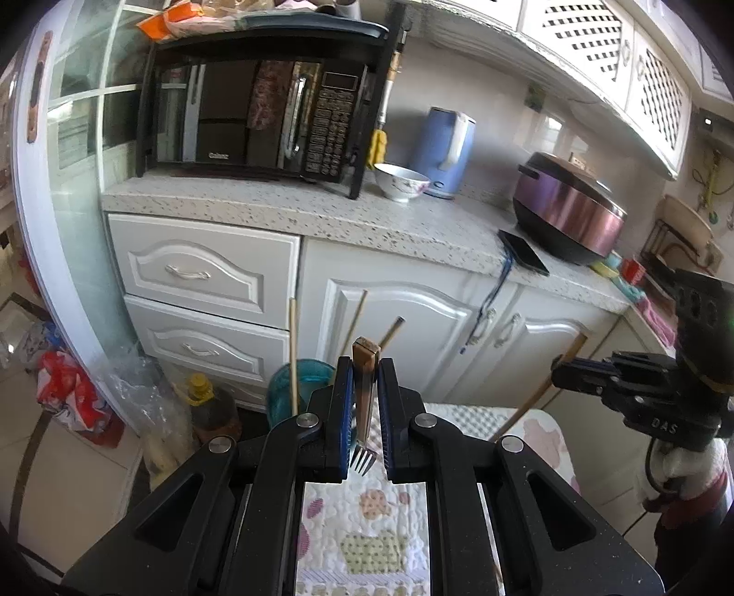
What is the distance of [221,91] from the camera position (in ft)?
1.259

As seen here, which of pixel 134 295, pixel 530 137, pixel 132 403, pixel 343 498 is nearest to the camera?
pixel 343 498

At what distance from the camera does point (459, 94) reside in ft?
2.159

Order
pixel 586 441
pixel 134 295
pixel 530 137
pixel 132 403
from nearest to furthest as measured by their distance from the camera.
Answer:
pixel 132 403, pixel 134 295, pixel 586 441, pixel 530 137

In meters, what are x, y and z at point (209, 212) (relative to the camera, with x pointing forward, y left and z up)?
(0.422, 0.265, 0.152)

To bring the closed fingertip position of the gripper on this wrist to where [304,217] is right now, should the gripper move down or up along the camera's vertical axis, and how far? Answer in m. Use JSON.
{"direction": "up", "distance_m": 0.167}

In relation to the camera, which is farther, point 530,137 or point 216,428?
point 530,137

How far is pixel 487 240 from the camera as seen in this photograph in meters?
0.528

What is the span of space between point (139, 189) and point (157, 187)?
4.4 centimetres

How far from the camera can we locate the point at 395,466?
0.067 metres

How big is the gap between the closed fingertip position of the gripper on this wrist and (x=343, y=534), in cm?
31.9

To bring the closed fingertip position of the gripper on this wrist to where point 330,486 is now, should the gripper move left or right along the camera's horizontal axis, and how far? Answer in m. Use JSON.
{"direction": "left", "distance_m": 0.046}

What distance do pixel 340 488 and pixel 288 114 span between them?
605 mm

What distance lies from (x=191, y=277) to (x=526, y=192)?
0.836m

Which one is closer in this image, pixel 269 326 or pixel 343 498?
pixel 343 498

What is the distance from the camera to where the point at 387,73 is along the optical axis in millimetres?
372

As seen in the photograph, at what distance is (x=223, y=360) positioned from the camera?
2.051 feet

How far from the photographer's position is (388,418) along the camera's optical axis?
0.273 feet

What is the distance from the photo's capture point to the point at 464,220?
59.9 cm

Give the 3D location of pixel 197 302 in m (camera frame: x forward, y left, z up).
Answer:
(0.540, 0.361, -0.007)

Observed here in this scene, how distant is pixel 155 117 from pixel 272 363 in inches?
25.42

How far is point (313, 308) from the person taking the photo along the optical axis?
573mm

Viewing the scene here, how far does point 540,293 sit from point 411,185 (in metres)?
0.362

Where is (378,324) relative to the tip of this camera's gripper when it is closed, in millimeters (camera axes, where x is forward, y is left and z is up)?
(464, -33, -18)

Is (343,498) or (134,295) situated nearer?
(343,498)

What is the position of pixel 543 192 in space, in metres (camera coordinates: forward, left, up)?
(0.576, -0.458, 0.272)

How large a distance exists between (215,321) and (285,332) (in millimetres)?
161
